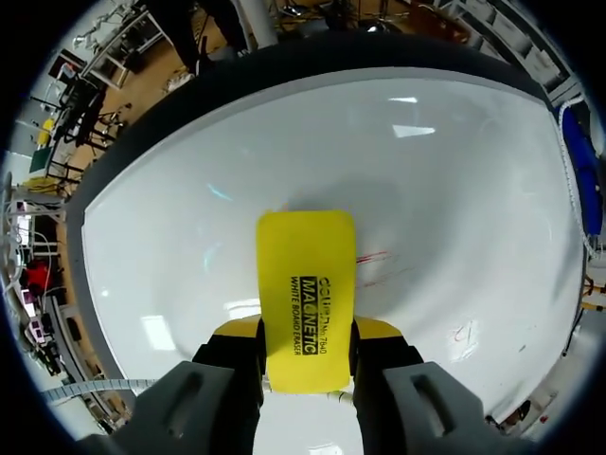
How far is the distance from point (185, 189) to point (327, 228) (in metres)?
0.120

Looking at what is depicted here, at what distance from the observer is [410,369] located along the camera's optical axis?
0.056m

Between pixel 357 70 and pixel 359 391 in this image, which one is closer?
pixel 359 391

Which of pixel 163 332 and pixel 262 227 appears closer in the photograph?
pixel 262 227

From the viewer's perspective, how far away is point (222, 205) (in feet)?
0.433

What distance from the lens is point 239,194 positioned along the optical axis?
131 mm

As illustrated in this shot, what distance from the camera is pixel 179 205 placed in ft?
0.447

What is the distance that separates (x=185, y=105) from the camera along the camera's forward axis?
141 millimetres

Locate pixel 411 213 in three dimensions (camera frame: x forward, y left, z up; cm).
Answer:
(11.9, -6.8, 1.2)

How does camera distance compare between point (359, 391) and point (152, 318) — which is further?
point (152, 318)

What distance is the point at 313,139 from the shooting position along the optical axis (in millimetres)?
126

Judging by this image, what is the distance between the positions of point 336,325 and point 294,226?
5.6cm

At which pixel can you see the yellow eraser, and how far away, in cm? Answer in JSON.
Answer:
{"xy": [307, 269], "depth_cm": 9.6}

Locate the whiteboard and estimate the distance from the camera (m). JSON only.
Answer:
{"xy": [179, 218], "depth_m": 0.136}

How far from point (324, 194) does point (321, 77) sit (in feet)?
0.336

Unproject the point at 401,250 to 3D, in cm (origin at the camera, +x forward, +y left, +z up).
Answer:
(11.9, -6.1, -1.2)

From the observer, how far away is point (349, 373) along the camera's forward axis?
0.095 m

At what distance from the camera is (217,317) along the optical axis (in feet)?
0.428

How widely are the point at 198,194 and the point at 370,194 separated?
0.125m
